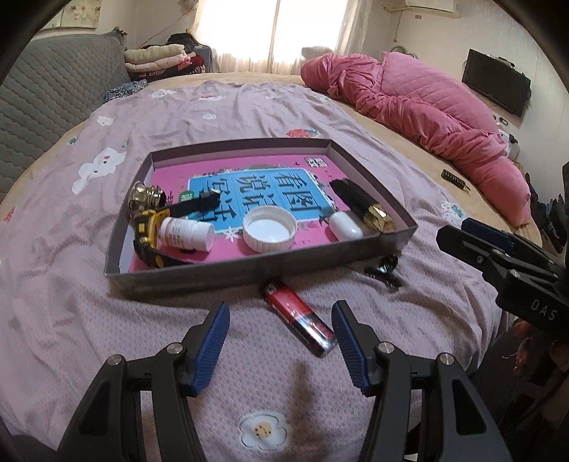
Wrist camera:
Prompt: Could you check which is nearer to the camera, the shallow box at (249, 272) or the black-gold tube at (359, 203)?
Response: The shallow box.

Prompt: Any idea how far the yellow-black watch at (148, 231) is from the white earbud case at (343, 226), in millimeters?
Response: 175 mm.

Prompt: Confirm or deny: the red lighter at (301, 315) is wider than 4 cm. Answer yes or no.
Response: No.

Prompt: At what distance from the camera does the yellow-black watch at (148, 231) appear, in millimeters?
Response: 149 mm.

